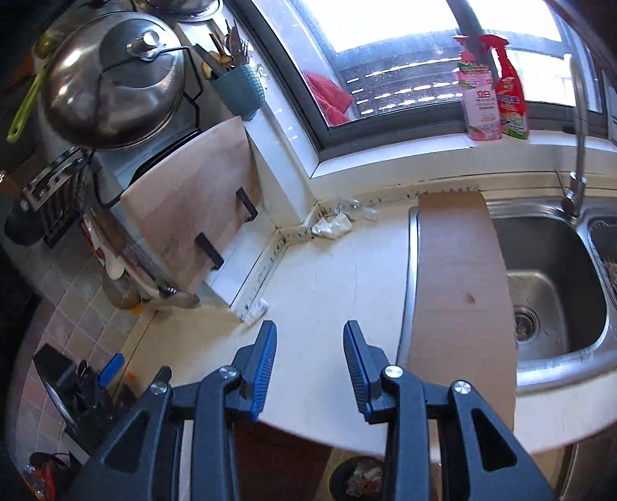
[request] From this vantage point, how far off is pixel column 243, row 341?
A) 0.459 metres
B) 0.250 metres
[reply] A
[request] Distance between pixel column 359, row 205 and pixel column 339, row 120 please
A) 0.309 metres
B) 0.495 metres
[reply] A
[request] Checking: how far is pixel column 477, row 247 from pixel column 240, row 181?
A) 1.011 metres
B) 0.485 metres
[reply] B
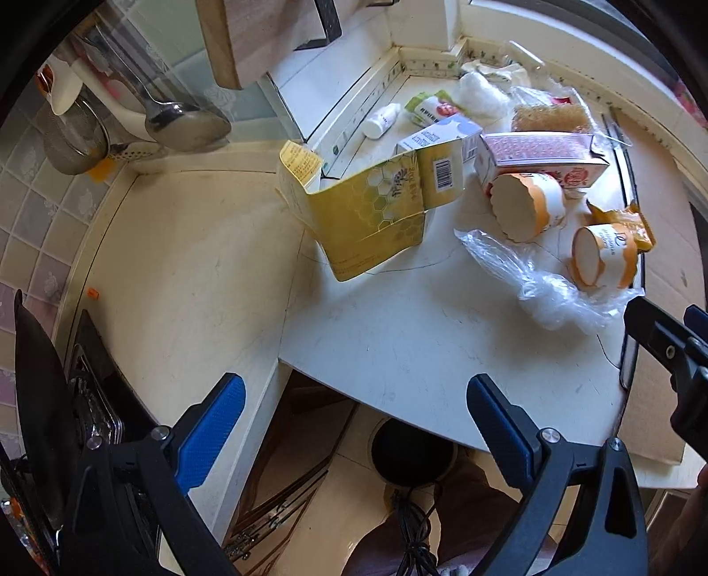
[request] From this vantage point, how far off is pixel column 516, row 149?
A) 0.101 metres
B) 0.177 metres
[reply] B
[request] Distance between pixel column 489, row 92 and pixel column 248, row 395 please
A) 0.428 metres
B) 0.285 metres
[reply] A
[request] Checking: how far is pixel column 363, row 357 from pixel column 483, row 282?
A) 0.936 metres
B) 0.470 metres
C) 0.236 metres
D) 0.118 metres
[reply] D
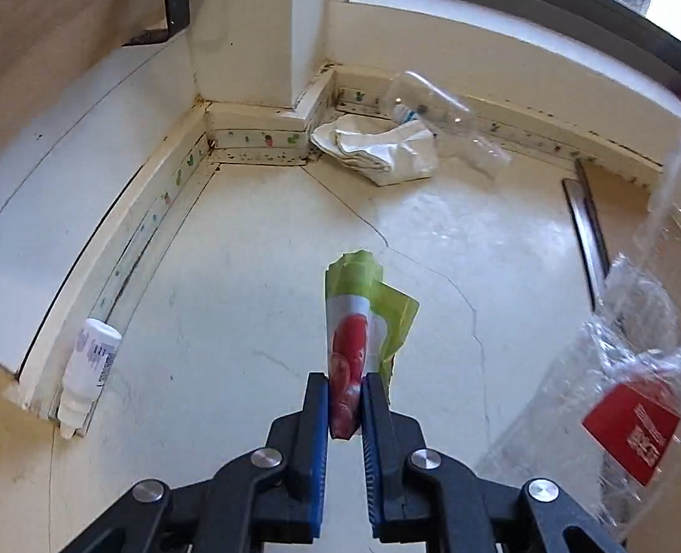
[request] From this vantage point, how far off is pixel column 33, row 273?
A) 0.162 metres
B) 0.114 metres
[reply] A
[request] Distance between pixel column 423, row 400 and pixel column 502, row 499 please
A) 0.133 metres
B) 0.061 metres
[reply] A
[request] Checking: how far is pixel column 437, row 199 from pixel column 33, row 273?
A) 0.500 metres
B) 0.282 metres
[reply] B
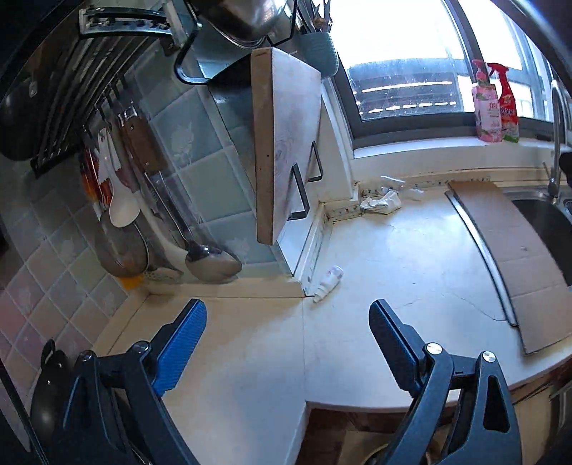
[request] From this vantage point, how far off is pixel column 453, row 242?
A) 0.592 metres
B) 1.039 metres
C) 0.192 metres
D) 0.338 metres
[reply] D
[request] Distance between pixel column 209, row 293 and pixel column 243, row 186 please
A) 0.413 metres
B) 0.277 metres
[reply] B
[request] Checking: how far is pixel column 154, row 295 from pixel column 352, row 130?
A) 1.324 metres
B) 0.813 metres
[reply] B
